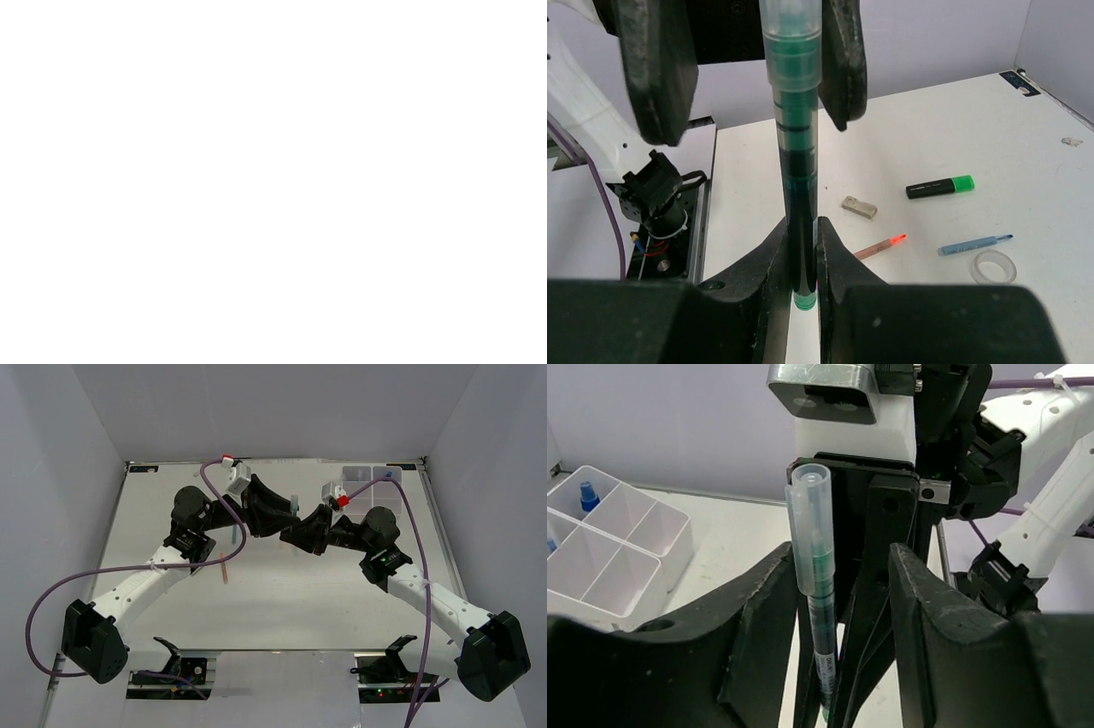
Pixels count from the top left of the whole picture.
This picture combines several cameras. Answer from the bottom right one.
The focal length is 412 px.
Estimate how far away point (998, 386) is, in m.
0.346
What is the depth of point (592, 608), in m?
0.452
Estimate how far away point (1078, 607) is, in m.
0.660
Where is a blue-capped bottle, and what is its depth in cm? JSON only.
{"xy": [588, 497], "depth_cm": 54.9}
